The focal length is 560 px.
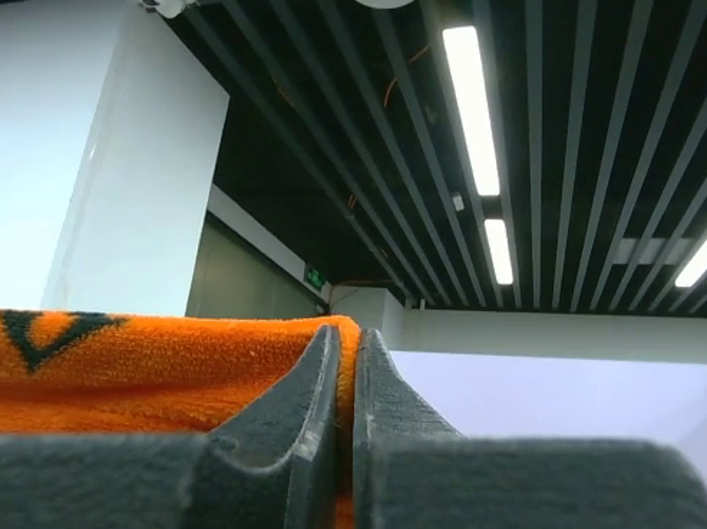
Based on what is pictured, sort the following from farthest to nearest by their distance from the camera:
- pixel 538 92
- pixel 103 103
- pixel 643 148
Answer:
pixel 643 148 > pixel 538 92 > pixel 103 103

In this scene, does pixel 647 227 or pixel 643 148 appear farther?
pixel 647 227

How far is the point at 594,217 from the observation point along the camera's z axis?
9.358 feet

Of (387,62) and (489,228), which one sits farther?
(489,228)

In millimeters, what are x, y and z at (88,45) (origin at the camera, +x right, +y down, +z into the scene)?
(-786, -651, 1679)

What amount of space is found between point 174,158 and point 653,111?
1.801 m

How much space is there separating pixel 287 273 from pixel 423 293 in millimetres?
1103

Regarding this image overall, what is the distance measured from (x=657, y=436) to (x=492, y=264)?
291.5cm

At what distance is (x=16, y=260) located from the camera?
145.2 cm

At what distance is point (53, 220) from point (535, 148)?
1.813 metres

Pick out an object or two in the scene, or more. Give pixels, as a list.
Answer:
- pillowcase (108,366)

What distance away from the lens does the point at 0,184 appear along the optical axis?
1.562 meters

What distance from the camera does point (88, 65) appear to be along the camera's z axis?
5.404 ft

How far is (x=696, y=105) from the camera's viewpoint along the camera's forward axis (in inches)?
81.93

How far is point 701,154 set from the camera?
7.693 feet

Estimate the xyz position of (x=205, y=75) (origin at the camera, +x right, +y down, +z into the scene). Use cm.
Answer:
(-54.7, -70.3, 209.5)

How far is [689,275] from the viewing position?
3.372 meters

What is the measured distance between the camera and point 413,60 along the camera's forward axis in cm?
200.0
